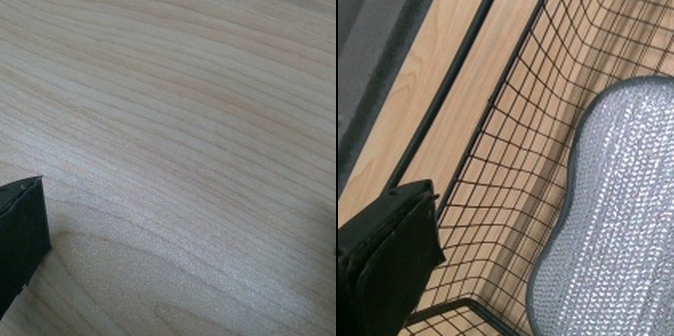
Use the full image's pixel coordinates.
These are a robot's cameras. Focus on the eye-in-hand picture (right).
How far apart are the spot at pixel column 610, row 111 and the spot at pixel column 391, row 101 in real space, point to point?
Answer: Approximately 19 centimetres.
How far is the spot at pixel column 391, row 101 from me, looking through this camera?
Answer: Approximately 31 centimetres.
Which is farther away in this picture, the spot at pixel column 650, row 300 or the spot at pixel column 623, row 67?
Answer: The spot at pixel column 623, row 67.
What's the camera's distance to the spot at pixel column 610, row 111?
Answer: Approximately 19 centimetres.
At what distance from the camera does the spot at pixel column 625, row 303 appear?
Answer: Approximately 17 centimetres.
